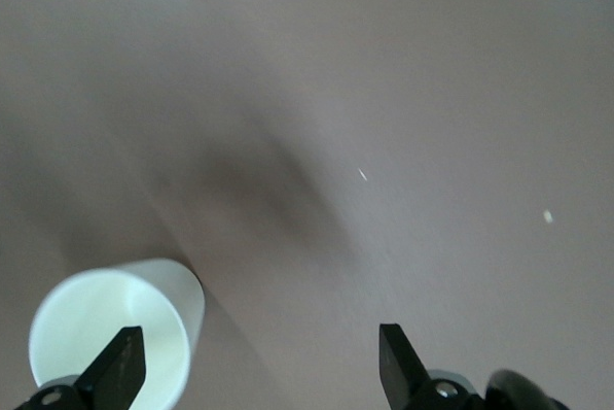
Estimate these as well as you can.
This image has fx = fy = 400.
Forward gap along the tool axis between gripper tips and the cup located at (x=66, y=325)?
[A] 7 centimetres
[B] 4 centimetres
B
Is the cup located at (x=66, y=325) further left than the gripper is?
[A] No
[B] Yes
B
